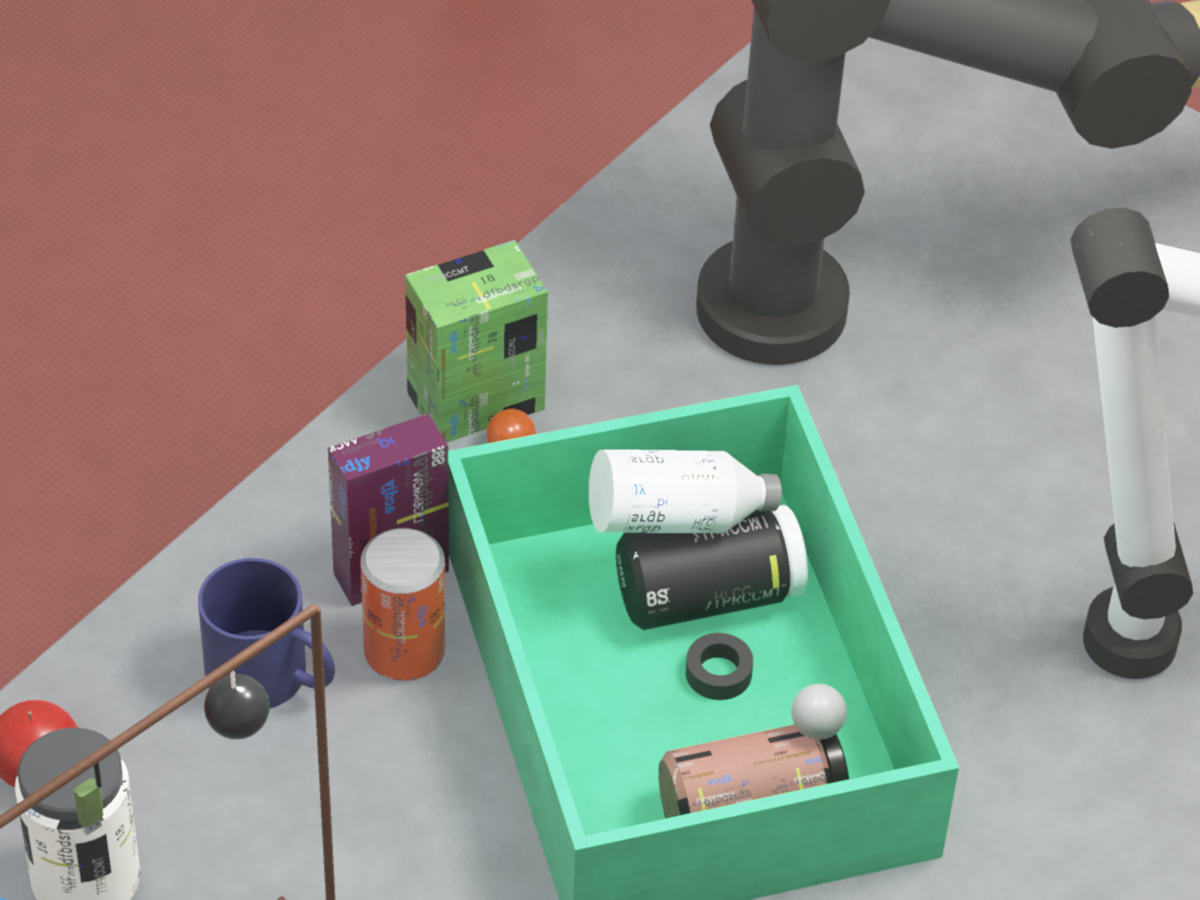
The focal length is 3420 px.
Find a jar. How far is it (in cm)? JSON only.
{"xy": [711, 569], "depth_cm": 275.9}
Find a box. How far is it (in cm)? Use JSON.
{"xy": [476, 339], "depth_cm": 285.6}
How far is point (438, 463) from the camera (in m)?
2.733
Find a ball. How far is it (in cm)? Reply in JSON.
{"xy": [236, 707], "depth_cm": 222.0}
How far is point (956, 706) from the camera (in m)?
2.769
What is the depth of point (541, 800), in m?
2.629
